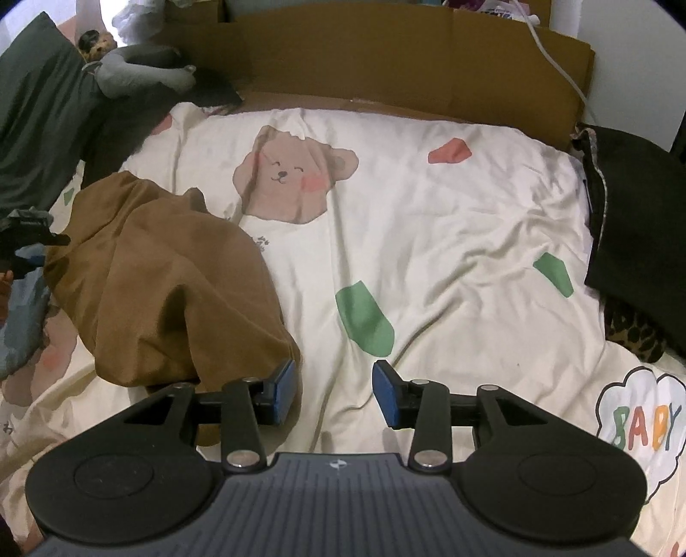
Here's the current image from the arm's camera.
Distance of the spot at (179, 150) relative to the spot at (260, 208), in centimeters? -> Approximately 26.9 cm.
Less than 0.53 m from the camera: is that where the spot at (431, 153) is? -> Yes.
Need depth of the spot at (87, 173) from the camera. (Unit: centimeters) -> The depth is 50.2 cm.
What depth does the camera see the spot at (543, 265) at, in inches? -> The camera is 11.5 in from the spot at (543, 265).
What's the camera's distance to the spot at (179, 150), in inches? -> Around 19.3 in.
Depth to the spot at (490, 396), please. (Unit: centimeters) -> It's 8.5 cm away.
